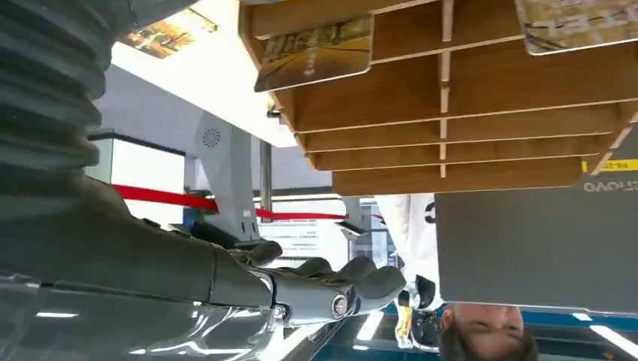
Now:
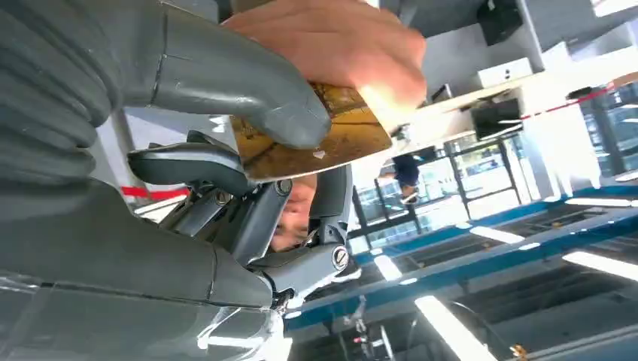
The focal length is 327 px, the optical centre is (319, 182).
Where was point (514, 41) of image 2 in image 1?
out of view
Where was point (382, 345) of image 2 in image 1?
out of view
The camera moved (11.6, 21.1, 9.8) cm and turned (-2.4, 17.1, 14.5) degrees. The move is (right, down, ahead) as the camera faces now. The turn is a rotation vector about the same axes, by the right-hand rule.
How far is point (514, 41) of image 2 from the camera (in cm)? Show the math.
Same point in image 1: out of view, so can't triangulate
Estimated depth ~ 274.0 cm
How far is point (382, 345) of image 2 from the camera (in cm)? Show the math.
Same point in image 1: out of view, so can't triangulate
Estimated depth ~ 209.0 cm
